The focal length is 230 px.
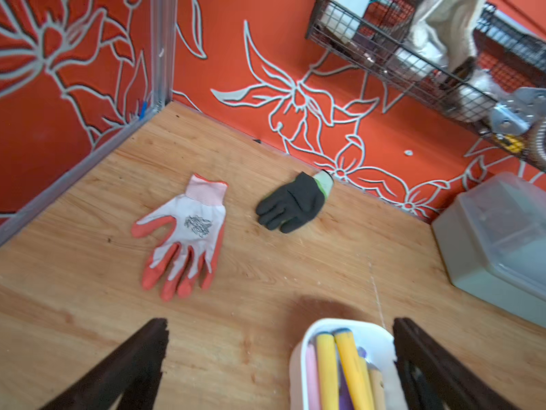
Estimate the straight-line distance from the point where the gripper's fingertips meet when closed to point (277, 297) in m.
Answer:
0.278

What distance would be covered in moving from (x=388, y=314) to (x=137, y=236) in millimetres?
435

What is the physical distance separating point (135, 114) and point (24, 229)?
0.291m

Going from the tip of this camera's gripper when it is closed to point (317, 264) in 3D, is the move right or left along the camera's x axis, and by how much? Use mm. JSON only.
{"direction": "right", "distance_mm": 82}

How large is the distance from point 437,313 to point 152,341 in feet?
1.788

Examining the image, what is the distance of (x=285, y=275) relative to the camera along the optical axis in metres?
0.389

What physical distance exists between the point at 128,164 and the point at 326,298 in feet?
1.344

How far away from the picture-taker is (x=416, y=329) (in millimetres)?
80

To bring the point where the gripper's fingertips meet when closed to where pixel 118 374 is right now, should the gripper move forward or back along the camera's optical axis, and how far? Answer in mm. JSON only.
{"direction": "back", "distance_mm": 24}

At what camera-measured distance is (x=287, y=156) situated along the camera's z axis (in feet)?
1.944

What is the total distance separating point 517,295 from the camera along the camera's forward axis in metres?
0.486

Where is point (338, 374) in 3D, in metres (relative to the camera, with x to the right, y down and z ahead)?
(0.087, 0.208, 0.306)

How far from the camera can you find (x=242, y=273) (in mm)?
364

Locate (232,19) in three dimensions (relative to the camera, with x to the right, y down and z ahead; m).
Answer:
(-0.082, -0.356, 0.460)

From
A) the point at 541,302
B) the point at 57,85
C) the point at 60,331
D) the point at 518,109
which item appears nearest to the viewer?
the point at 60,331

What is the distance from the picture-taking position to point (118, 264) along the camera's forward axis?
311 millimetres

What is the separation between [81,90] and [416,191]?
2.449 ft

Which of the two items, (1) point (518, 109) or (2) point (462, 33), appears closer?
(2) point (462, 33)

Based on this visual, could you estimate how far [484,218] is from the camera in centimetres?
51.6

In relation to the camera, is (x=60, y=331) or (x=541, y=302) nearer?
(x=60, y=331)

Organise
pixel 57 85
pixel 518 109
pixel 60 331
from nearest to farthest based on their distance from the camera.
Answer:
pixel 60 331
pixel 57 85
pixel 518 109

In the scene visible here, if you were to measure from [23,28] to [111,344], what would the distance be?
0.343 meters

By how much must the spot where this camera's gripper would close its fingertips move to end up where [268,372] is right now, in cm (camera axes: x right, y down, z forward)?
(-0.8, 15.3, 20.3)

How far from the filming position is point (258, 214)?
1.447ft

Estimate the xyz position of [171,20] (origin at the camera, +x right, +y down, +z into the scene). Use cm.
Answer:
(-21.7, -37.0, 48.3)

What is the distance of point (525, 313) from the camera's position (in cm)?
51.9

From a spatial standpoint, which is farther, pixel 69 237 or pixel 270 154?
pixel 270 154
